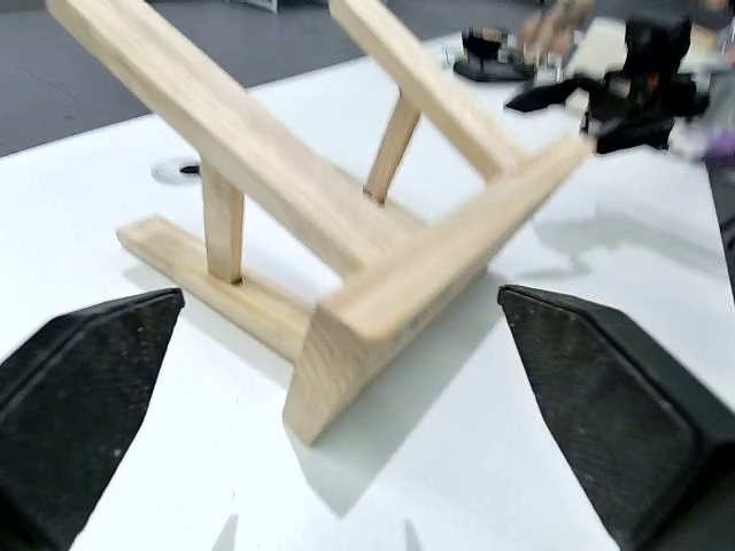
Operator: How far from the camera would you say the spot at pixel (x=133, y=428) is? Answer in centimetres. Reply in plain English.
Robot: From the viewpoint of this photo, the spot at pixel (x=133, y=428) is 7.8 cm away.
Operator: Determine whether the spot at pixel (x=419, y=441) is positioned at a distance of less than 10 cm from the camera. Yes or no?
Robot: No
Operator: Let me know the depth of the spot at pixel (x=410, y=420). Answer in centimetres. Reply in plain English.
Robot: The spot at pixel (x=410, y=420) has a depth from the camera of 22.7 cm.
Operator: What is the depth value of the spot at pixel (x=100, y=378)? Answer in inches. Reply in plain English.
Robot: The spot at pixel (x=100, y=378) appears at a camera distance of 2.7 in.
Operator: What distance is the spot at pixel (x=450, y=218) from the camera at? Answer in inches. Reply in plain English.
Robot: The depth of the spot at pixel (x=450, y=218) is 7.0 in.
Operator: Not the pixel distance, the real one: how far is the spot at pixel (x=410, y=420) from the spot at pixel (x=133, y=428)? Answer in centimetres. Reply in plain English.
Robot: The spot at pixel (x=133, y=428) lies at a distance from the spot at pixel (x=410, y=420) of about 17.9 cm.
